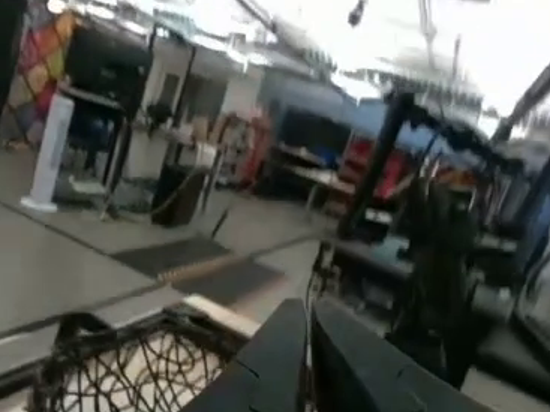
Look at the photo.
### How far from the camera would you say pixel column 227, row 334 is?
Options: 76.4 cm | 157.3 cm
76.4 cm

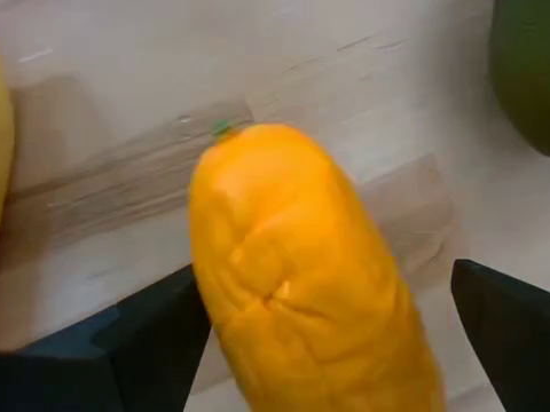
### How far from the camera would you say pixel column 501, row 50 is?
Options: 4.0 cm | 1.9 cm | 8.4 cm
8.4 cm

